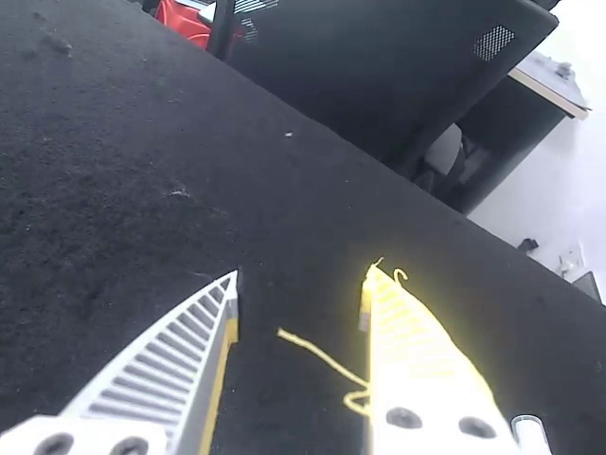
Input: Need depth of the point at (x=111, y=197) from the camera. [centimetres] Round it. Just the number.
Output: 28
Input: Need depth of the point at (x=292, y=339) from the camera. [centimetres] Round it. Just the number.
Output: 26
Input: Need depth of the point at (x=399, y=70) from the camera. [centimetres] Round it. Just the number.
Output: 65
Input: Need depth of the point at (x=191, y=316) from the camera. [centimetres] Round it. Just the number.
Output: 11
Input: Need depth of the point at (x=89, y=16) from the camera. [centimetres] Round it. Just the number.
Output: 45
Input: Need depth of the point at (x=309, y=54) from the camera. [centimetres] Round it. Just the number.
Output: 70
